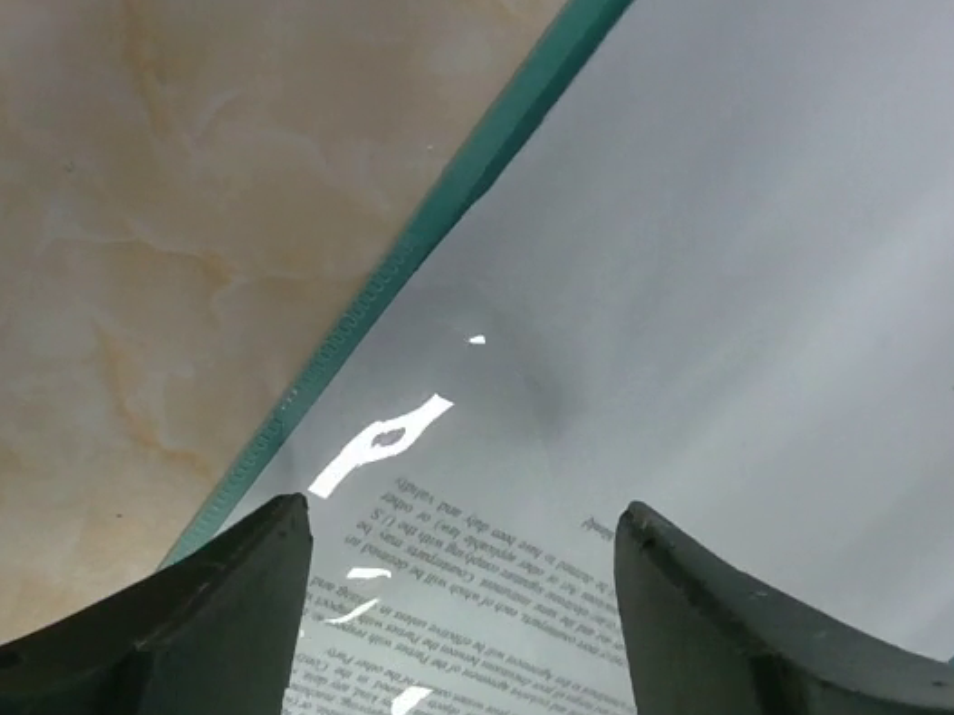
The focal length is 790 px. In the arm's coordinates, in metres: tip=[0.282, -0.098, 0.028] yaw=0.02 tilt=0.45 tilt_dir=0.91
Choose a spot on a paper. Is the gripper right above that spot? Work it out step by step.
Paper: pixel (806, 306)
Where the gripper would land: (430, 472)
Gap right in the image ~ 0.083 m
Gap up in the image ~ 0.029 m
Image right, in the arm's axes = (cos(yaw), sin(yaw)) = (cos(0.02), sin(0.02)) = (1.000, 0.020)
Image up, in the arm's axes = (-sin(yaw), cos(yaw)) = (-0.020, 1.000)
Move = gap right * image right + gap up * image up = 0.083 * (1.000, 0.020) + 0.029 * (-0.020, 1.000) = (0.082, 0.031) m
Target = tip + move = (0.282, -0.098) + (0.082, 0.031) = (0.364, -0.067) m
Distance to move = sqrt(0.082**2 + 0.031**2) = 0.088 m
Lined up (within 0.02 m)? 0.088 >= 0.02, so no
